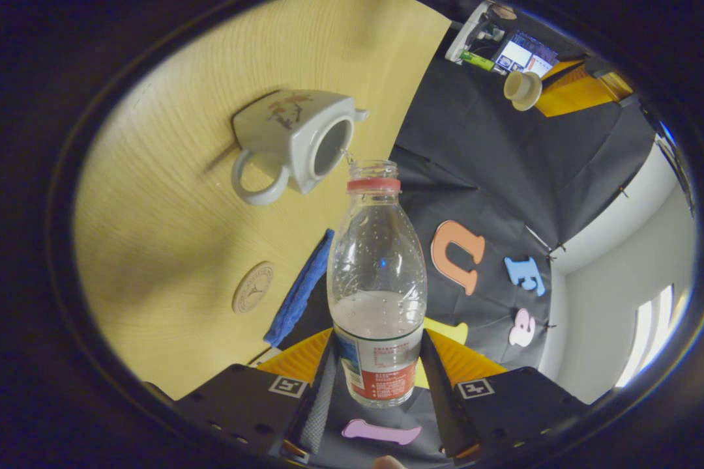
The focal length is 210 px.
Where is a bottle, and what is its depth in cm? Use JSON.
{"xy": [377, 287], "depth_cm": 10.5}
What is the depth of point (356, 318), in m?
0.107
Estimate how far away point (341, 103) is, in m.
0.101
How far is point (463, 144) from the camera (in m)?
0.834
